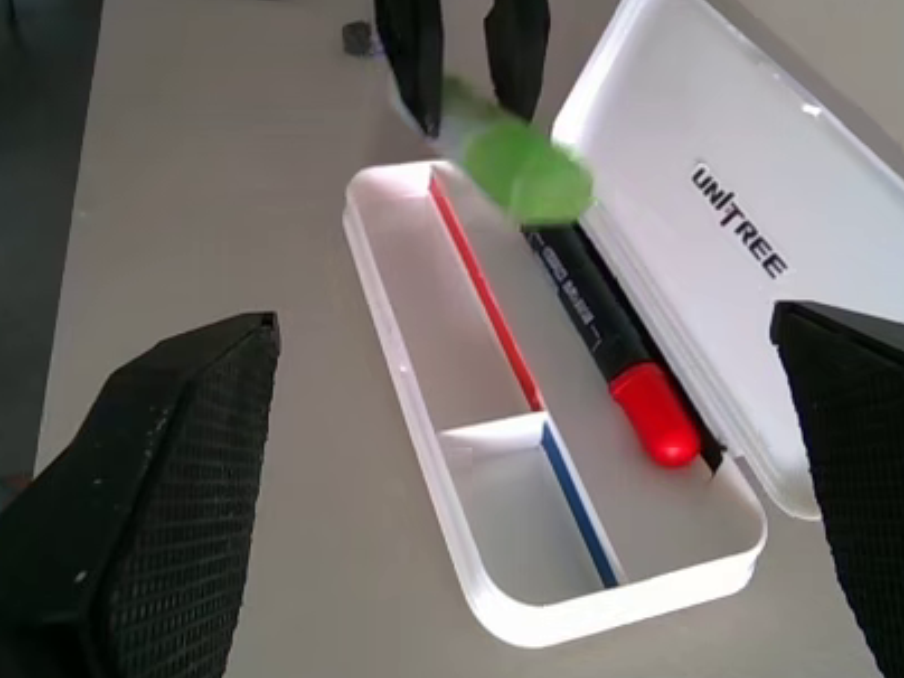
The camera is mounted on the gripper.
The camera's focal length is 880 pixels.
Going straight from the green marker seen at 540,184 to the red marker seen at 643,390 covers seven centimetres.
